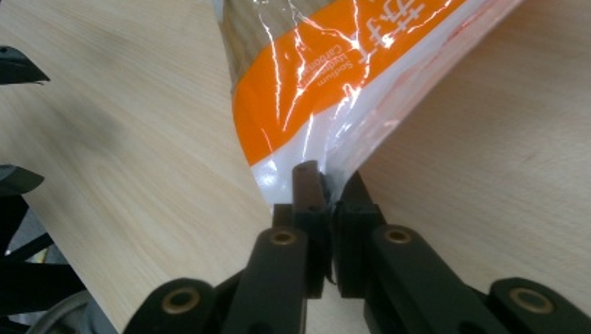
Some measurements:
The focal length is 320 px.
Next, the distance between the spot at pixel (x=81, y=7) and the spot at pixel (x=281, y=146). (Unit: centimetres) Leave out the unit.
25.4
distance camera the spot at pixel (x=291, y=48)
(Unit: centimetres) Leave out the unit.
10.1
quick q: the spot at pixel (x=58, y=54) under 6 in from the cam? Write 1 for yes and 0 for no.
0
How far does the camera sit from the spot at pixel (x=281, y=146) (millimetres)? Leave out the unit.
100
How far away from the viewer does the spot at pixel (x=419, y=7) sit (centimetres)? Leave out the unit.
8.5
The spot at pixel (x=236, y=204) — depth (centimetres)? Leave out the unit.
14.7
